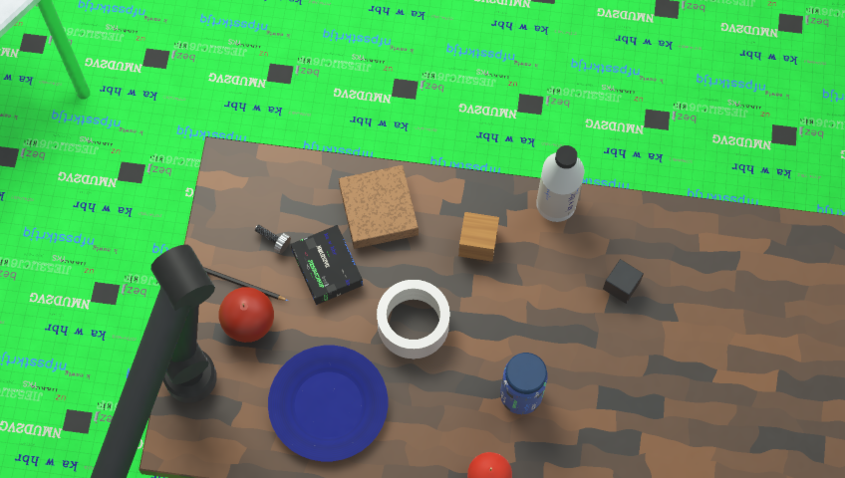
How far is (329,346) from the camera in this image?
2.267 metres

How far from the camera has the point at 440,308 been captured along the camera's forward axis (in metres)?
2.253

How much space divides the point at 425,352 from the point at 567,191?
300 millimetres

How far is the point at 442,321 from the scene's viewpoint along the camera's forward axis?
2.246m

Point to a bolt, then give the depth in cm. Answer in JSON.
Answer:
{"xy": [278, 240], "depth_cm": 230.9}

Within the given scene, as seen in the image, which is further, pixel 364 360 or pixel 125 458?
pixel 364 360

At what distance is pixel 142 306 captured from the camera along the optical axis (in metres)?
3.225

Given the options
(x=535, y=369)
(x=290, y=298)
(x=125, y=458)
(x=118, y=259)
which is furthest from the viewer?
(x=118, y=259)

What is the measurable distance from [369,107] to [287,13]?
0.940 feet

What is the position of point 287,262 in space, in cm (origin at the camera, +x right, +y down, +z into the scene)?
(-19.6, 3.4, 232.8)

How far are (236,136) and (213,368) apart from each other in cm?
119.6

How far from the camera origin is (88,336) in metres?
3.202

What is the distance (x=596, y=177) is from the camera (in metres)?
3.331

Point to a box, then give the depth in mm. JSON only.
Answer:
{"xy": [378, 206], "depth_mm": 2327}

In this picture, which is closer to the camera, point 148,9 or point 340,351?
point 340,351

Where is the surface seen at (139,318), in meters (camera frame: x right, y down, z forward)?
(-0.568, 0.159, 3.216)

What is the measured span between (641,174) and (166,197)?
983 mm

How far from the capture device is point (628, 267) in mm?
2285

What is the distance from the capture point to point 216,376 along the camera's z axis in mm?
2259
